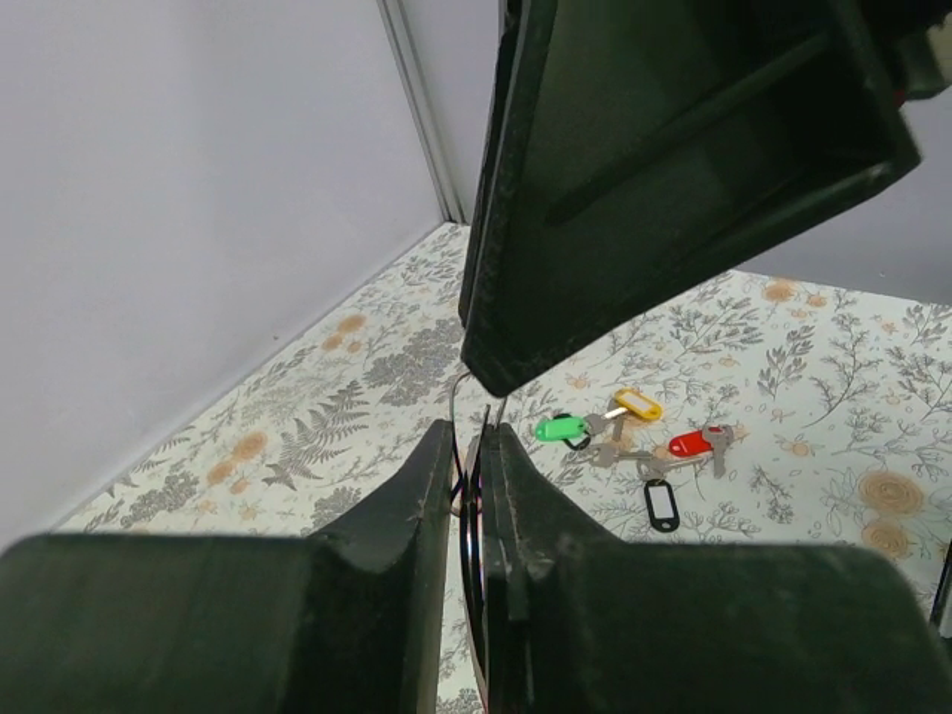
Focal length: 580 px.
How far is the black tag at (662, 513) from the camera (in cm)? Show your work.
Real size ≈ 4.3 cm
Edges: (655, 480), (667, 532)
Size in the image = sqrt((667 - 655)^2 + (532 - 480)^2) = 53 px
Depth = focal length * real size / size in the image = 580 * 4.3 / 53 = 47.1 cm
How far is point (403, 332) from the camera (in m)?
0.725
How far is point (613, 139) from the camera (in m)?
0.097
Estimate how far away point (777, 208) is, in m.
0.096
